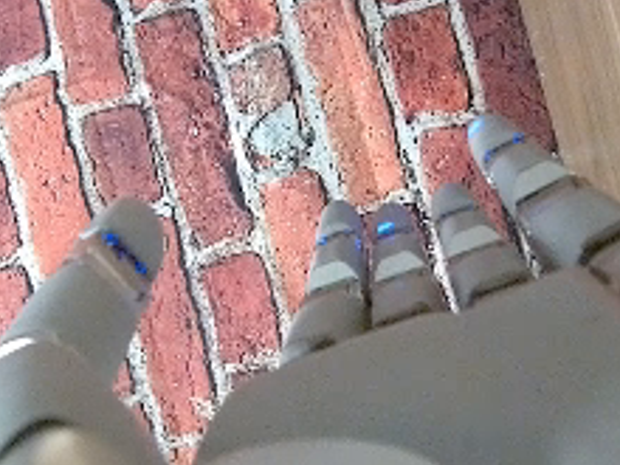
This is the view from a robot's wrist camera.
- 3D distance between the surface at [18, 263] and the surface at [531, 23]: 47.2 cm
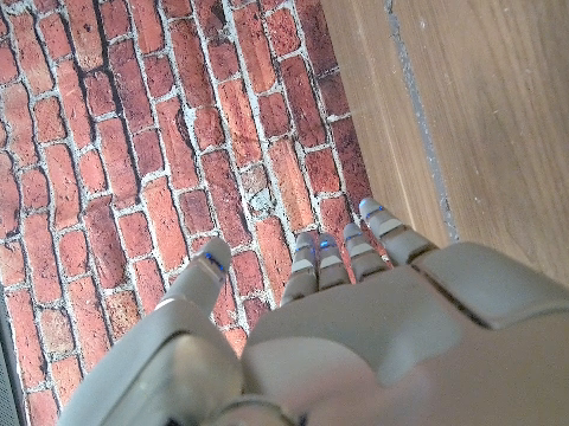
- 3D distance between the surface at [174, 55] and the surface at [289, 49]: 24.6 cm
